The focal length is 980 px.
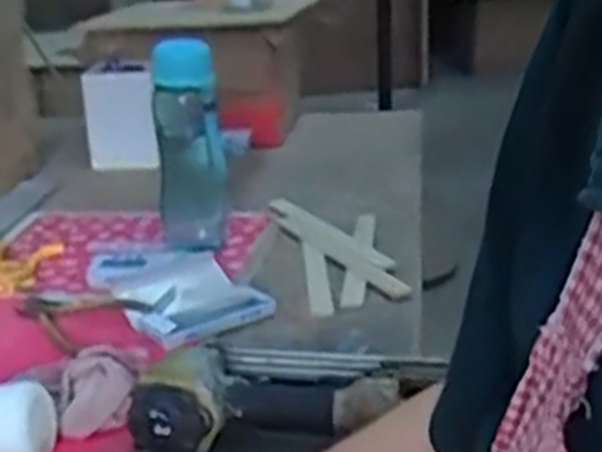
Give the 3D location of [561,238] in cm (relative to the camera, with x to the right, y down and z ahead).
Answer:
(7.2, 0.4, 27.9)

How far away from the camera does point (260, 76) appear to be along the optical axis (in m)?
1.579

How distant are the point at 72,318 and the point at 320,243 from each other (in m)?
0.318

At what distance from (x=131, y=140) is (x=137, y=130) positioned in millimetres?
21

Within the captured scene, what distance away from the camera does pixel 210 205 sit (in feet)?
3.858

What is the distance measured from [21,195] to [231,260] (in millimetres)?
436

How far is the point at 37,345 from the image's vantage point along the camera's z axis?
97.5 centimetres

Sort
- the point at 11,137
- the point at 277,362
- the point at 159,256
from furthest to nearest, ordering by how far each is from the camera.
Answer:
the point at 11,137 > the point at 159,256 > the point at 277,362

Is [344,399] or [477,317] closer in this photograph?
[477,317]

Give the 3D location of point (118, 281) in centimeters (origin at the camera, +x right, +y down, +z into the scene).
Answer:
(-19.4, 5.9, 102.8)

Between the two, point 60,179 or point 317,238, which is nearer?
point 317,238

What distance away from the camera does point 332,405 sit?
0.716 metres

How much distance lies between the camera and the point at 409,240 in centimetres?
116.3

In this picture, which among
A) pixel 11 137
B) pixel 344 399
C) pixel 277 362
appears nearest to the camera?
pixel 344 399

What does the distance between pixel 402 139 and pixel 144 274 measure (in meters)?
0.673

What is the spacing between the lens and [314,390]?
0.742m

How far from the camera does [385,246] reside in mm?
1144

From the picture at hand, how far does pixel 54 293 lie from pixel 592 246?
34.50 inches

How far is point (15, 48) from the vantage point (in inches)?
57.79

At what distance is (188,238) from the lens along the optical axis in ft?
3.816

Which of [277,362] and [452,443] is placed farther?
[277,362]

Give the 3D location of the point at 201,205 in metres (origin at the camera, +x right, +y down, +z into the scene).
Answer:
(-0.119, -0.024, 1.172)

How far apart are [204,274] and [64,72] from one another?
114.3 centimetres
